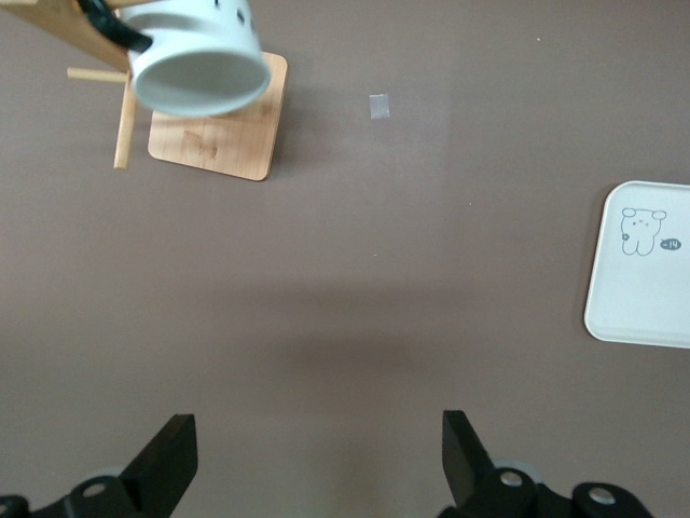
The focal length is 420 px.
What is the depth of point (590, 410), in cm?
60.1
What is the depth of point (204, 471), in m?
0.63
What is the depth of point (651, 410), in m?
0.60
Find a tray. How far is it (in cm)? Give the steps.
Location: (638, 299)
Opposite edges: (636, 343), (649, 182)
Span in the image = √((649 - 636)² + (343 - 182)²) = 162 px
Actual span ≈ 22.2 cm
Distance = focal length · actual span / span in the image = 420 · 22.2 / 162 = 57.6 cm
